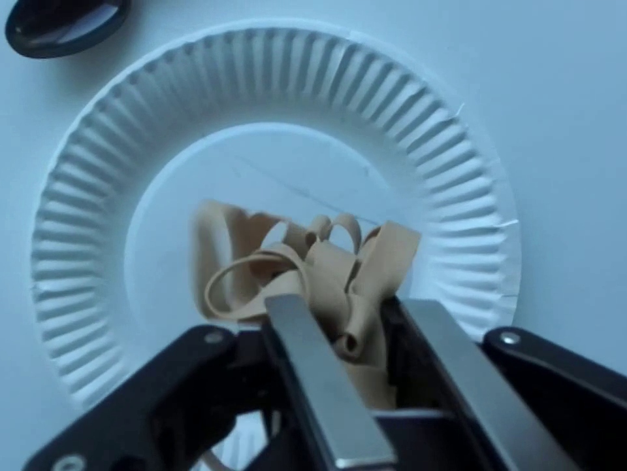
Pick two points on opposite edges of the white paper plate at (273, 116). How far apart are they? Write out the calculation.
True size ≈ 20.9 cm
Opposite edges: (33, 239), (495, 156)
Size in pixels = √((495 − 33)² + (239 − 156)²) = 469 px
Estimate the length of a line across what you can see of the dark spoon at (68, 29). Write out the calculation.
True size ≈ 4.6 cm
Opposite edges: (5, 29), (117, 29)
Size in pixels = 117 − 5 = 112 px
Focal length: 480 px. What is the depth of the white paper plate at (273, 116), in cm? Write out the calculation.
Depth = focal length × true size / size in pixels = 480 × 20.9 / 469 = 21.4 cm
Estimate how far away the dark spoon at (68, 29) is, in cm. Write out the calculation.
Depth = focal length × true size / size in pixels = 480 × 4.6 / 112 = 19.7 cm
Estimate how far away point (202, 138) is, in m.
0.227
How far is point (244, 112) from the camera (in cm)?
22.4
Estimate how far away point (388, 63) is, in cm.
20.9
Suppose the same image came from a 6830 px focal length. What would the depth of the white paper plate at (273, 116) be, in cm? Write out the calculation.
Depth = focal length × true size / size in pixels = 6830 × 20.9 / 469 = 304.4 cm
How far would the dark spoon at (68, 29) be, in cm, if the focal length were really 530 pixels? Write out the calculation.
Depth = focal length × true size / size in pixels = 530 × 4.6 / 112 = 21.8 cm
